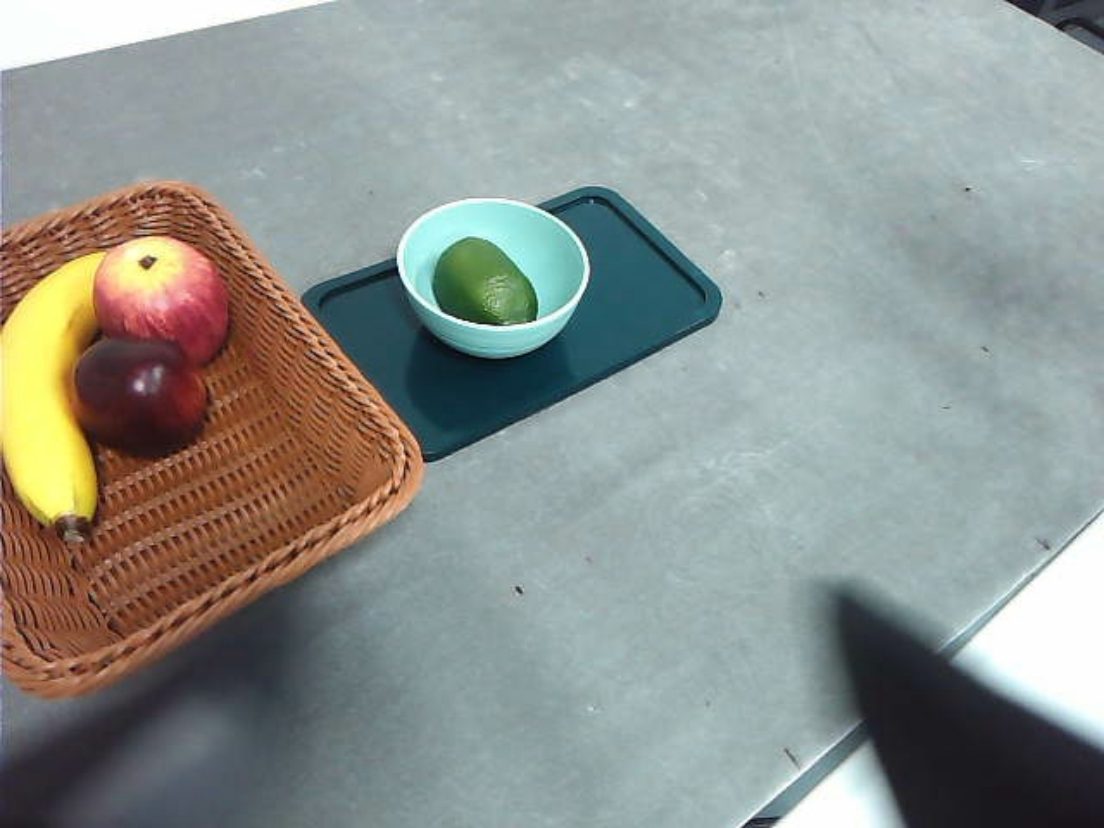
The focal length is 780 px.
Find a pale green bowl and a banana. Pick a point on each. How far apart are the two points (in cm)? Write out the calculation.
Pale green bowl: at (545, 254), depth ≈ 52.8 cm
Banana: at (43, 416), depth ≈ 40.4 cm
Gap across the image ≈ 27.7 cm
Depth gap = 52.8 − 40.4 = 12.4 cm
Straight-line distance = √(gap across the image² + depth gap²) = √(27.7² + 12.4²) = 30.3 cm
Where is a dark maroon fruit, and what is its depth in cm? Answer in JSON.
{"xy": [140, 394], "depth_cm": 40.0}
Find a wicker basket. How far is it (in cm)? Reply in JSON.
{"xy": [259, 464], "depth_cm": 44.5}
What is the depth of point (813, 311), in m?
0.580
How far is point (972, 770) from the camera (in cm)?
7.9
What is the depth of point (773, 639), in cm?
42.2
